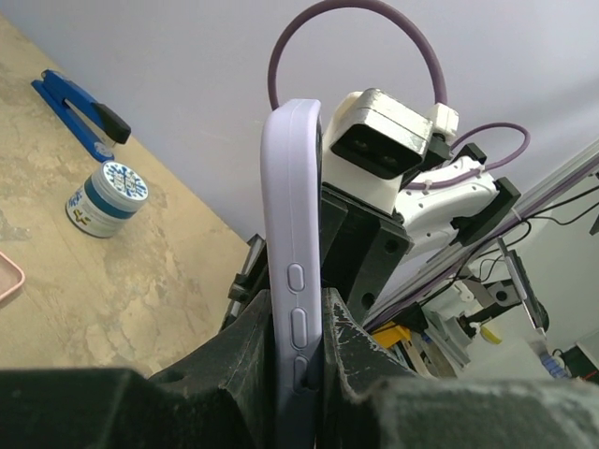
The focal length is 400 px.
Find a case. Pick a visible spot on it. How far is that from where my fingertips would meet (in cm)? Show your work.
Where the fingertips would meet: pixel (301, 296), depth ≈ 14.8 cm
Case: pixel (292, 215), depth ≈ 8.9 cm
Ahead = object depth − fingertip depth = 8.9 − 14.8 = -5.9 cm
Right of the fingertips ≈ 0.1 cm
Down from the fingertips ≈ -2.8 cm
Distance = √(ahead² + right² + down²) = √((-5.9)² + 0.1² + (-2.8)²) = 6.5 cm
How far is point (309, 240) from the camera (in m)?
0.091
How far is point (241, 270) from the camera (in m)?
0.693
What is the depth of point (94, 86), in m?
0.695
